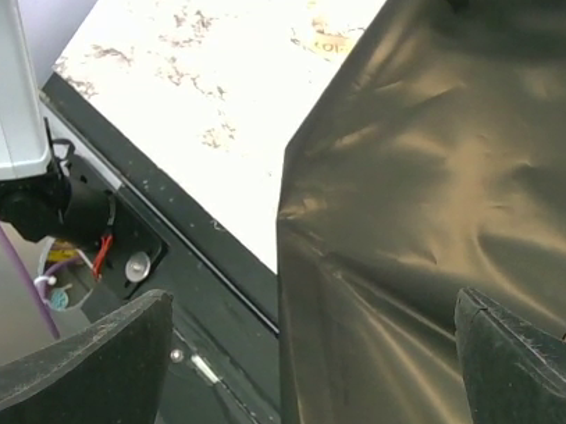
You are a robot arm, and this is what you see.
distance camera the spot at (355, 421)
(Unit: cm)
about 39.4 centimeters
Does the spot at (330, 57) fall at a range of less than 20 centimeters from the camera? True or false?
false
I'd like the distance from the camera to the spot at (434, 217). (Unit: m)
about 0.402 meters
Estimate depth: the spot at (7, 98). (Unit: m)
about 0.414 meters
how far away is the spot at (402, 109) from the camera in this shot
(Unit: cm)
about 44.7 centimeters
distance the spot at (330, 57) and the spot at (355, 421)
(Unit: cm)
about 32.0 centimeters
